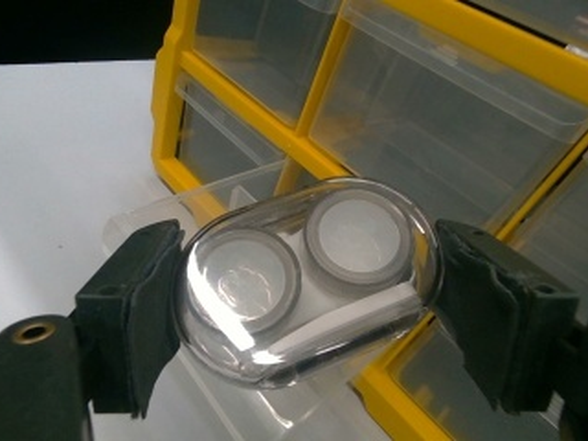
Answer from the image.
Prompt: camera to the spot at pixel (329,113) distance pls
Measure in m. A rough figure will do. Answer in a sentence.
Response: The distance between the lens and the spot at pixel (329,113) is 0.22 meters.

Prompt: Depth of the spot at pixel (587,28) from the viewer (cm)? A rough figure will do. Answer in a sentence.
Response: In this image, the depth of the spot at pixel (587,28) is roughly 14 centimeters.

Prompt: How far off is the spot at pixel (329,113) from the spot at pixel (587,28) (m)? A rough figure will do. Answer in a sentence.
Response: Taking depth into account, the spot at pixel (587,28) and the spot at pixel (329,113) are 0.12 meters apart.

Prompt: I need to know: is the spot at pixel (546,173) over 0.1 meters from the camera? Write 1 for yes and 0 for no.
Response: 1

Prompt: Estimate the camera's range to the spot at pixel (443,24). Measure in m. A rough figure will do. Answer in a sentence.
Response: Looking through the camera, the spot at pixel (443,24) is about 0.17 meters away.

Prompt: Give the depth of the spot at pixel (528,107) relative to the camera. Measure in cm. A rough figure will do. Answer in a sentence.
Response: The range from the camera to the spot at pixel (528,107) is 15 centimeters.

